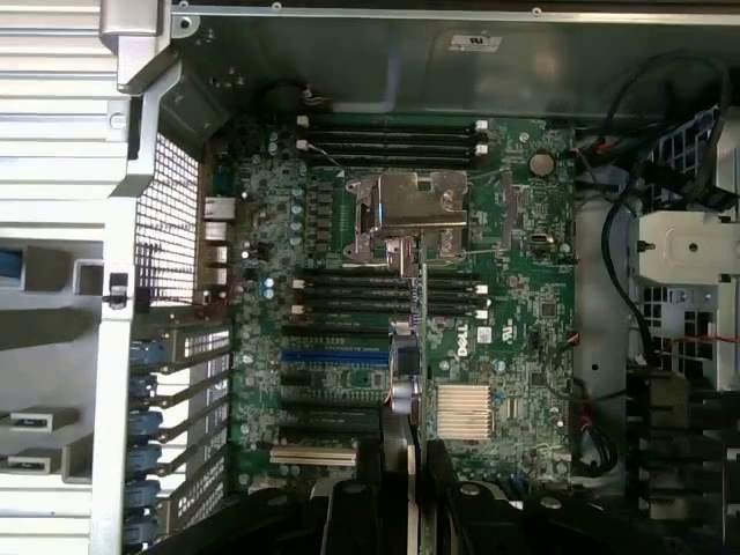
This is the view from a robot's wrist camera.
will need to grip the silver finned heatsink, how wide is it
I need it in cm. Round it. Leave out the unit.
5

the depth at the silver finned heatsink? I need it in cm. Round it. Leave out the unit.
38

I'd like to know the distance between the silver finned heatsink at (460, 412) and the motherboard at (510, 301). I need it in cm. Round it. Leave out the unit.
10

